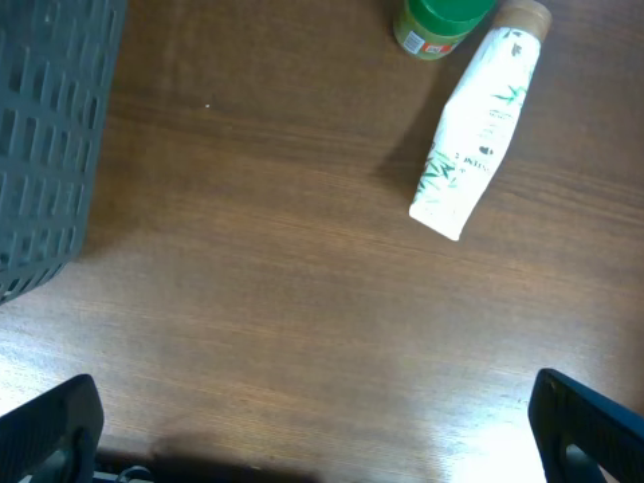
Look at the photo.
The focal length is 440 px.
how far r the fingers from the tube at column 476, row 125 I estimate 355mm.
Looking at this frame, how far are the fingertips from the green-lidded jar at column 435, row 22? Distance is 338mm.
